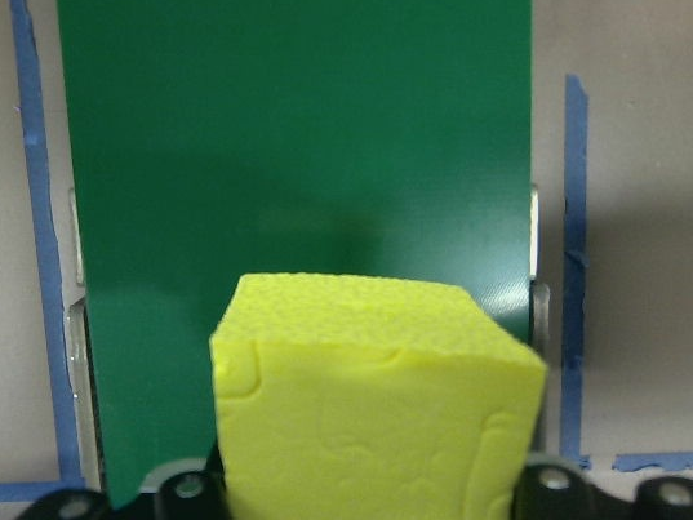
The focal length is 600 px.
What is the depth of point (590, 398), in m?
0.282
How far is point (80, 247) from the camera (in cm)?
19.8
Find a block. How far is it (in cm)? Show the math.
Position in the image: (373, 398)
Opposite edges: (214, 396), (540, 396)
Apparent span = 540 − 214 = 326 px
True span ≈ 6.0 cm
Depth = focal length × true span / apparent span = 600 × 6.0 / 326 = 11.0 cm
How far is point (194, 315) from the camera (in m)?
0.202
